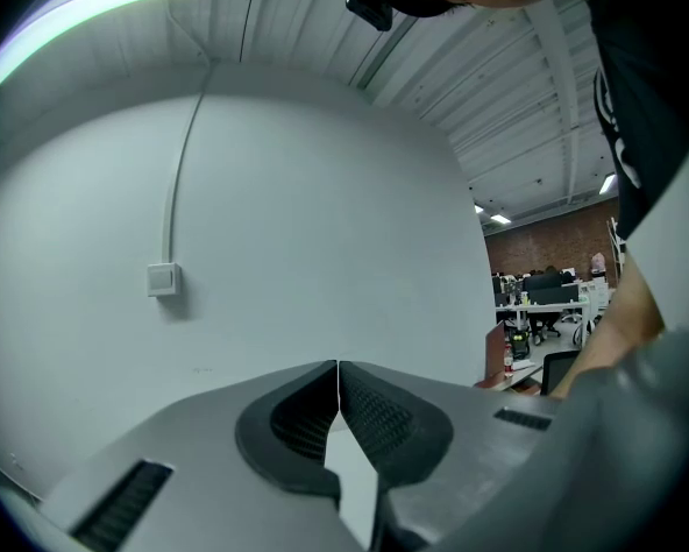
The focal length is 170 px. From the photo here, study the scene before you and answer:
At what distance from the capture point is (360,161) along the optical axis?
779 millimetres

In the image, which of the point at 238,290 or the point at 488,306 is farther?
the point at 488,306

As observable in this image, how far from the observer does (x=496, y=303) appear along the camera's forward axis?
9.568 feet

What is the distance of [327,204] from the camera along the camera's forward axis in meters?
0.661

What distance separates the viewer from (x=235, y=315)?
468 mm

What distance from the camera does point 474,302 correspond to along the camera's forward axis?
1115 mm

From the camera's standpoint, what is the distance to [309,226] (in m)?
0.614

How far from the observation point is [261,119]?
573 mm

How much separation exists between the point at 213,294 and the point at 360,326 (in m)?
0.510

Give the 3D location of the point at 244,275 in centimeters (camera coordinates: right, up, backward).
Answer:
(-30.5, 0.2, -49.6)

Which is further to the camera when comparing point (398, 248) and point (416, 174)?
point (416, 174)

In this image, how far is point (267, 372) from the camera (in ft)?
1.579

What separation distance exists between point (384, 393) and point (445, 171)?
1.653 meters

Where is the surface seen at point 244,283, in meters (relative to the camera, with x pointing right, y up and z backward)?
(-0.303, -0.023, -0.493)

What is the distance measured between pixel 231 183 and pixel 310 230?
12.90 inches

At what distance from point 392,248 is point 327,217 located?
1.079 feet

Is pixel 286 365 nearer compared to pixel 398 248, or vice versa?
pixel 286 365
